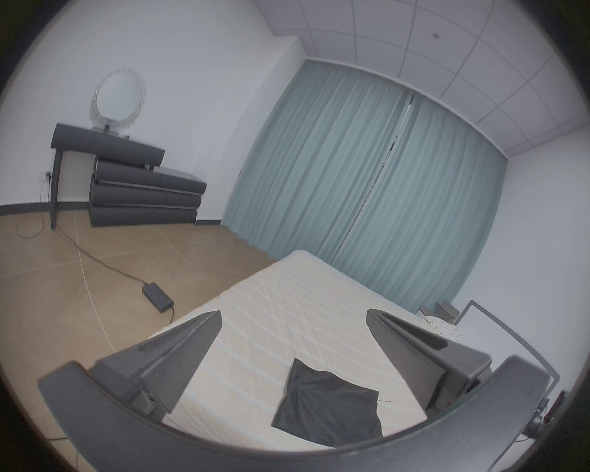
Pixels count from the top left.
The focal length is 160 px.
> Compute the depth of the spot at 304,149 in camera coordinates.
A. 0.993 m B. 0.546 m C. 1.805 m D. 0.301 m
C
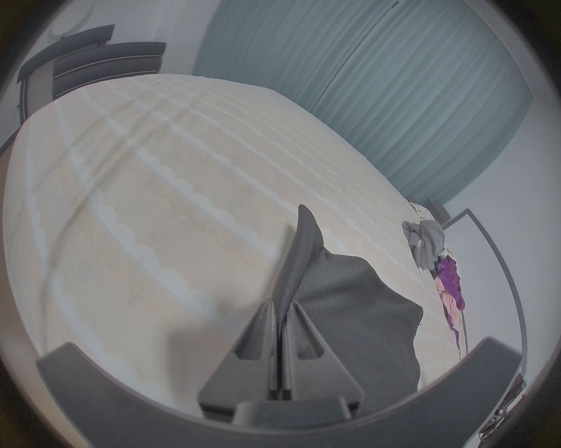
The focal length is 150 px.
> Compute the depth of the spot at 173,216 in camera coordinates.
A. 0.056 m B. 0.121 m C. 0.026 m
B
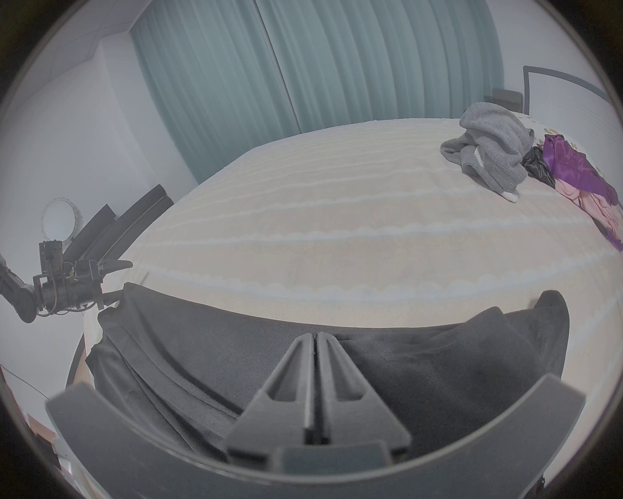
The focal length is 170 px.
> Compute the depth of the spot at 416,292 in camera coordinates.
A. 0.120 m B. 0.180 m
A
